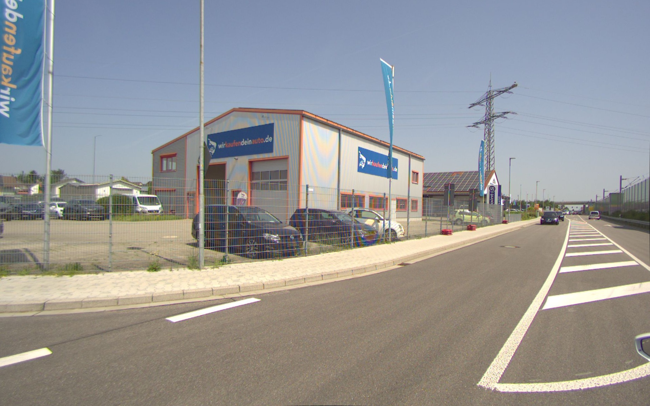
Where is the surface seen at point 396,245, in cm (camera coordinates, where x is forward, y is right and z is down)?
(1270, 264, 147)

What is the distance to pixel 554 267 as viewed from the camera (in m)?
8.93

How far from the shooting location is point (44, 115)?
23.8 ft

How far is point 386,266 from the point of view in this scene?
915cm

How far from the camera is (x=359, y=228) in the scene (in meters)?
13.1

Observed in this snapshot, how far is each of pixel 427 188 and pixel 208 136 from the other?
43.7 m

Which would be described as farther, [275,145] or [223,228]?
[275,145]

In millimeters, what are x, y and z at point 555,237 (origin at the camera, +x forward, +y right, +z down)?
(18475, 12610, 1696)

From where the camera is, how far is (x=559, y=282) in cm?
706

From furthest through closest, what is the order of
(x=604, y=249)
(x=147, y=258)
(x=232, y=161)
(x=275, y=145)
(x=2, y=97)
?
(x=232, y=161) → (x=275, y=145) → (x=604, y=249) → (x=147, y=258) → (x=2, y=97)

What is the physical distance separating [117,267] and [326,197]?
1783 cm

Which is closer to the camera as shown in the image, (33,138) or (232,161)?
(33,138)

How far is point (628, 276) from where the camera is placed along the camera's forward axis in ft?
25.3

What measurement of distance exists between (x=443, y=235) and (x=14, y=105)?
16901 mm

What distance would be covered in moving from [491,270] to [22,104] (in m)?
11.3

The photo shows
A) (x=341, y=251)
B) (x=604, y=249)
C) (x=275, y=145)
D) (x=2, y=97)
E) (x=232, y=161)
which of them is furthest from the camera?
(x=232, y=161)

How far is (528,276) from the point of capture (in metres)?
7.68

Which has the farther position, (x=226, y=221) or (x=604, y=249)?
(x=604, y=249)

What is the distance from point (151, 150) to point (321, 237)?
29671 millimetres

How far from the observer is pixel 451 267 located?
9.02m

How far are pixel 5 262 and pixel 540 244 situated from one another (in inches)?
738

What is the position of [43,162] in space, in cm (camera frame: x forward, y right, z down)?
(725, -618, -91)

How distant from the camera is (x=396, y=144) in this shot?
35.0 metres
